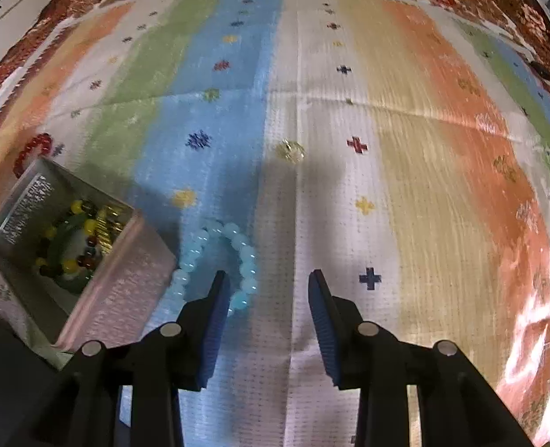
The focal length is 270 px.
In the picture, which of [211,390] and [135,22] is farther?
[135,22]

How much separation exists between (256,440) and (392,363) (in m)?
0.133

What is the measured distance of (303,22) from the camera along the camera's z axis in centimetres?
31.7

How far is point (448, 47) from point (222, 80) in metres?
0.389

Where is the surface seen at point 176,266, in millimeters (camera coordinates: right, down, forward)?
(-71, 31, 184)

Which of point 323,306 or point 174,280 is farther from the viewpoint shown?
point 174,280

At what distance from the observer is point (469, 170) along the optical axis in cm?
21.7

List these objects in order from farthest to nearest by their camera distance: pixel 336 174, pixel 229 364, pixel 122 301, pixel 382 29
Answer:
pixel 382 29
pixel 336 174
pixel 229 364
pixel 122 301

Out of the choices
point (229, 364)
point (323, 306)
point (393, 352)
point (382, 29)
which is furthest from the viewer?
point (382, 29)

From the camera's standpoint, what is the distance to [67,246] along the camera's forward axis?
0.624 feet

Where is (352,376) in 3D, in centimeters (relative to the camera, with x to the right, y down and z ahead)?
(2.2, 4.4, 6.6)

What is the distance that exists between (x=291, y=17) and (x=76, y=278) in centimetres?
43.4

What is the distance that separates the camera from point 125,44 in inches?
12.58

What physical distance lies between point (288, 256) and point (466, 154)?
21.8 centimetres

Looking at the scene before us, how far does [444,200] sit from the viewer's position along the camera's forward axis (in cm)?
20.3

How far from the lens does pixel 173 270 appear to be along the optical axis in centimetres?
18.1

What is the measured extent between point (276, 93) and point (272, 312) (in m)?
0.207

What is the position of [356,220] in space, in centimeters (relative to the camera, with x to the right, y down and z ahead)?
(6.2, -0.2, 19.8)

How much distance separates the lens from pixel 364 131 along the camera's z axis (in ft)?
0.766

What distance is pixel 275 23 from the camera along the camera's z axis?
0.317 metres

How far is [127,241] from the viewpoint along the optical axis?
124 millimetres
